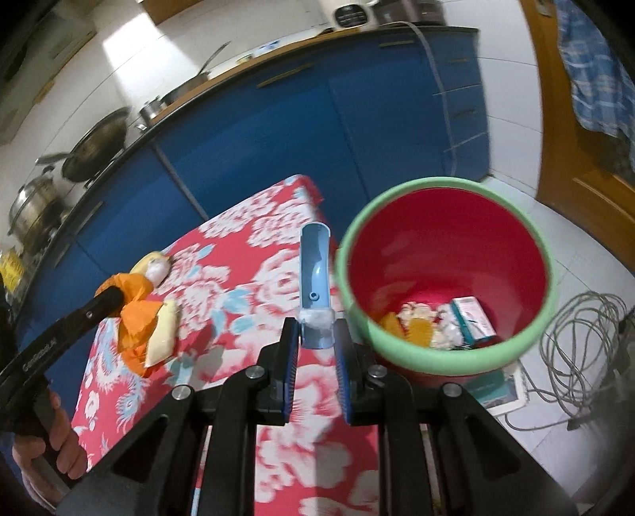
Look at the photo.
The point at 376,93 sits 58 centimetres from the camera.
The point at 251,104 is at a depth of 50 centimetres.
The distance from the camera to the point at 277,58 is 43 centimetres.
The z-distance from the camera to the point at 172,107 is 40 centimetres.
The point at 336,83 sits 53 centimetres from the camera.
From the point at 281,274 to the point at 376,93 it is 64 centimetres.
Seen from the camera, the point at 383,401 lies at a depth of 7 centimetres.
